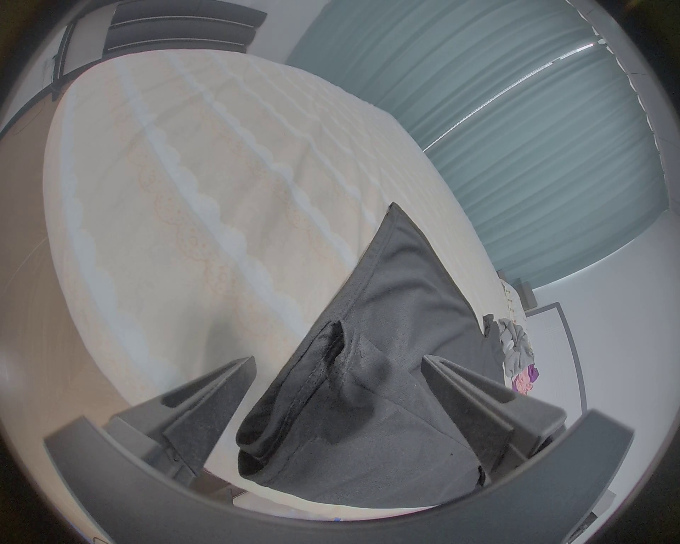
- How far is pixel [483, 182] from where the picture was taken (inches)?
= 44.7
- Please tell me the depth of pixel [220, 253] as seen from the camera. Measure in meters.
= 0.096
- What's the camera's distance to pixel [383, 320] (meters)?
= 0.157
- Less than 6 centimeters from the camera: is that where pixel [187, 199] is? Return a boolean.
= False
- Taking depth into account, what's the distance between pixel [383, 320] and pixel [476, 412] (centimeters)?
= 11.2
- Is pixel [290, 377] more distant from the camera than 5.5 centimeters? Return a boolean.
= True
